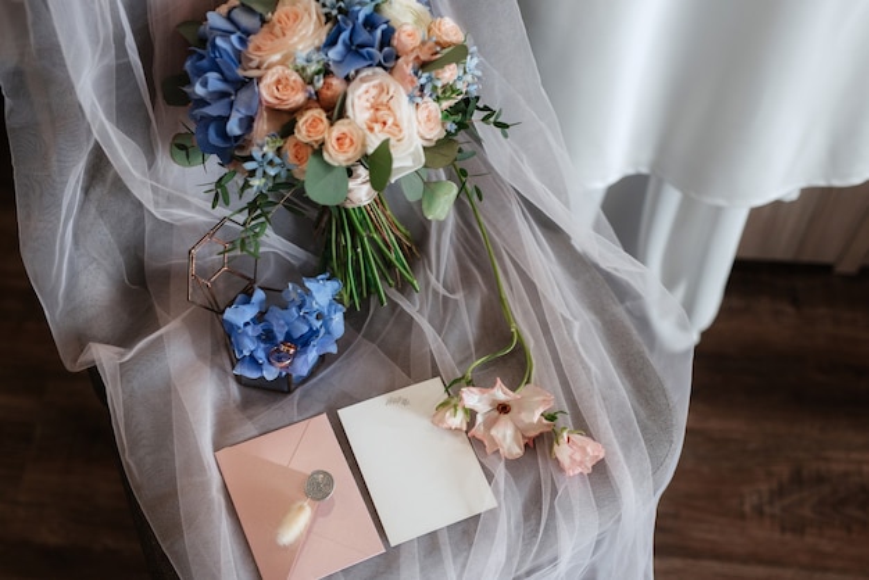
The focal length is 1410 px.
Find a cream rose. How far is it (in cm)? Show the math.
Pixel: (386, 118)
Opposite edges: (360, 71), (412, 171)
Apparent span = √((412 − 360)² + (171 − 71)²) = 113 px
Physical span ≈ 10.5 cm
Distance from the camera = focal length × physical span / apparent span = 1410 × 10.5 / 113 = 131.0 cm
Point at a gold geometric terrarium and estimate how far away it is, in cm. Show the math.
Pixel: (218, 269)
Opposite edges: (214, 311), (225, 218)
Apparent span = √((225 − 214)² + (311 − 218)²) = 94 px
Physical span ≈ 10.5 cm
Distance from the camera = focal length × physical span / apparent span = 1410 × 10.5 / 94 = 157.5 cm
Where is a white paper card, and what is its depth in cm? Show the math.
Pixel: (415, 462)
Opposite edges: (375, 397), (453, 522)
Apparent span = √((453 − 375)² + (522 − 397)²) = 147 px
Physical span ≈ 15.4 cm
Distance from the camera = focal length × physical span / apparent span = 1410 × 15.4 / 147 = 147.7 cm
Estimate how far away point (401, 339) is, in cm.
157.5
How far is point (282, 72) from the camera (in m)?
1.315
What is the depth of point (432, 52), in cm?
136.2
